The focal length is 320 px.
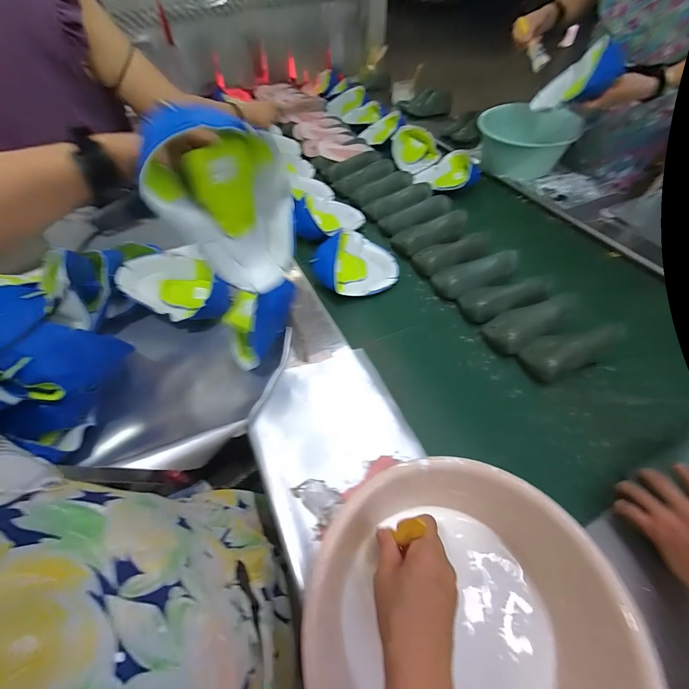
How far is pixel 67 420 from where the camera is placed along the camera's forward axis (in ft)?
1.620

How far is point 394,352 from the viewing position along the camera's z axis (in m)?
0.686

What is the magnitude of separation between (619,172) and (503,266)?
691 millimetres

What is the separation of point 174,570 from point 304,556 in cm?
23.6

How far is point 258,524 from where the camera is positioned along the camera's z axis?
489 mm

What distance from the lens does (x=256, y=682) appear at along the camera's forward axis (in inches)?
10.73

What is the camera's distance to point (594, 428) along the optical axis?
586 millimetres

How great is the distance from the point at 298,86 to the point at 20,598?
87.72 inches

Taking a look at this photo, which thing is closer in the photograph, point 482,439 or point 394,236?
point 482,439

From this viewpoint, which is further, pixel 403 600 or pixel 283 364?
pixel 283 364

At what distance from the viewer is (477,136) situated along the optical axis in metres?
1.259

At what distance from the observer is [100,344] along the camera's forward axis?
48.4cm

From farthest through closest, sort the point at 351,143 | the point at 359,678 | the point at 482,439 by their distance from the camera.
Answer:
1. the point at 351,143
2. the point at 482,439
3. the point at 359,678

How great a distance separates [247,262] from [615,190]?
127.1 centimetres

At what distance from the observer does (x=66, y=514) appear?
0.201 meters

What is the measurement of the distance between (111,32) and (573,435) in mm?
1196

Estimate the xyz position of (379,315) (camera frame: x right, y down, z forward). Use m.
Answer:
(0.080, -0.067, 0.747)

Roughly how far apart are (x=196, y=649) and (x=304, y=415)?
362 mm

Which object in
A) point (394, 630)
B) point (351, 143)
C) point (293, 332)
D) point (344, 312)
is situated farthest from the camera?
point (351, 143)

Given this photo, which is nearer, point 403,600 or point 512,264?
point 403,600

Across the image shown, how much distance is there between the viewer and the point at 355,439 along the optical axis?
0.539 m

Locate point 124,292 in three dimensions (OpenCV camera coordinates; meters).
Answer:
(-0.428, -0.101, 0.623)

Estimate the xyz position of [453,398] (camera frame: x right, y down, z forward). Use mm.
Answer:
(212, 106, 630)
